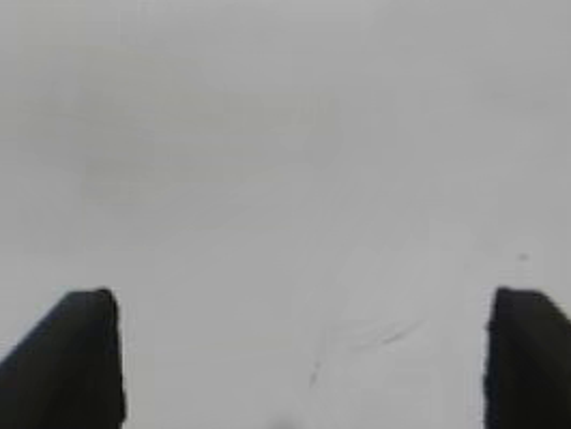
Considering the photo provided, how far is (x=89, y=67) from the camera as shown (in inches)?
11.13

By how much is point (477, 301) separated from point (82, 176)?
0.10 m

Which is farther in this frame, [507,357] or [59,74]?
[59,74]

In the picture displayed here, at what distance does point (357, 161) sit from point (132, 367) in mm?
74

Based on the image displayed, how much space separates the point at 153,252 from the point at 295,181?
0.04 m

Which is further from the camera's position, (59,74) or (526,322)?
(59,74)

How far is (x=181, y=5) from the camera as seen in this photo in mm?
287

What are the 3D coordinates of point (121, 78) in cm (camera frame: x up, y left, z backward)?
(3.5, 4.2, -28.2)

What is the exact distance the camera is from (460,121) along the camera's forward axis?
281 mm

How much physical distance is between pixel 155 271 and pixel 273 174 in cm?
3.7

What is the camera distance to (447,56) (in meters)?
0.28

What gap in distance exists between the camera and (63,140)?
10.93 inches

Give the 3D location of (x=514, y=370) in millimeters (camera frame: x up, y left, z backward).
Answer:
(-15, -23, -111)

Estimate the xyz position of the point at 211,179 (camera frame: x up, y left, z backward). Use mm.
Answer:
(9, 18, -276)

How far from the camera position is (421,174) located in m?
0.28

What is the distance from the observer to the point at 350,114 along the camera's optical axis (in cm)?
28.1

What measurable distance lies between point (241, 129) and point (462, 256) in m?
0.06

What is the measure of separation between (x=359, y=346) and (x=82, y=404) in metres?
0.17

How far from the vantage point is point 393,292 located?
27.0 centimetres

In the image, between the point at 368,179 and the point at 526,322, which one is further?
the point at 368,179

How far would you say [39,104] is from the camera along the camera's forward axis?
0.28 metres
